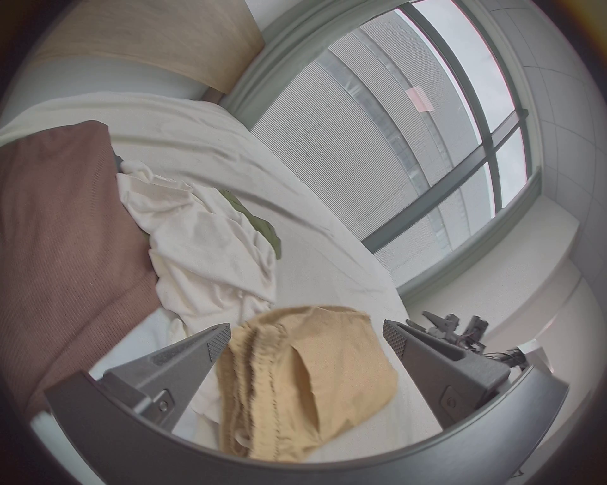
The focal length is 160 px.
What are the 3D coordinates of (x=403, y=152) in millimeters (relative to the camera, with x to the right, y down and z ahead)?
(773, -687, 1036)

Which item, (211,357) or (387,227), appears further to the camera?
(387,227)

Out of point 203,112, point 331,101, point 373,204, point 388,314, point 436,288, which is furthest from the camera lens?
point 436,288

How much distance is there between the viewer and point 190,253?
0.472 feet

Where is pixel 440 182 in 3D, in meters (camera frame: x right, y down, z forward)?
(1.216, -0.527, 1.123)

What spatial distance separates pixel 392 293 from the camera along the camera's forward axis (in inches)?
40.87

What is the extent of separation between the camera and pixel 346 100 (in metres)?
0.847

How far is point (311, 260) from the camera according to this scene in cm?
43.2

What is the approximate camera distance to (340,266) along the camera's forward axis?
0.567 m

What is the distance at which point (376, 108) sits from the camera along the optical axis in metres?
0.866

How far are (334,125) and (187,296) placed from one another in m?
1.209

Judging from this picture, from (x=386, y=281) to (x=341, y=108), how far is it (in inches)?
49.47

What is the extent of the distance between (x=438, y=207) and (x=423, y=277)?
755 mm

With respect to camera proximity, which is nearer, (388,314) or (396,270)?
(388,314)

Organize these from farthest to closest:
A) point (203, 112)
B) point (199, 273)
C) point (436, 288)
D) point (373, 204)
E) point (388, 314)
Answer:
point (436, 288)
point (373, 204)
point (388, 314)
point (203, 112)
point (199, 273)

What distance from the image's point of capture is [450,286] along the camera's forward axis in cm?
148.9

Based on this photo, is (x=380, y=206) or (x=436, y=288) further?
(x=436, y=288)

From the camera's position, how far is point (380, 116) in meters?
0.894

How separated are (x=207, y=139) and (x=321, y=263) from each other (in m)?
0.497

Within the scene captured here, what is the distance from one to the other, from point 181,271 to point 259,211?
0.890 ft

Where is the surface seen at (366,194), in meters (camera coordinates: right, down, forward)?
(0.506, -0.379, 1.228)

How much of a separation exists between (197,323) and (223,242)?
3.76 inches

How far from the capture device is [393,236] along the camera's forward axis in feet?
4.287
